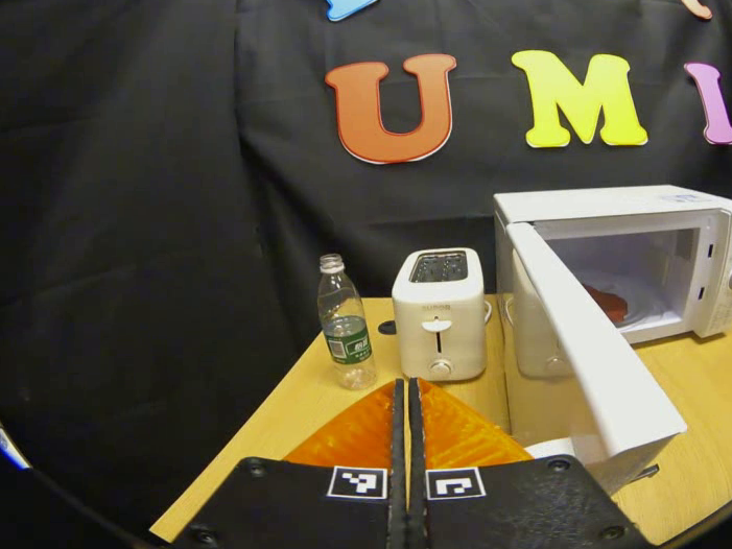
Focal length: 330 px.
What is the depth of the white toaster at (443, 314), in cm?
40.0
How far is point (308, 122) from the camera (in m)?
0.691
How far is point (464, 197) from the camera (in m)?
0.722
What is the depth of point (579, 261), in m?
0.566
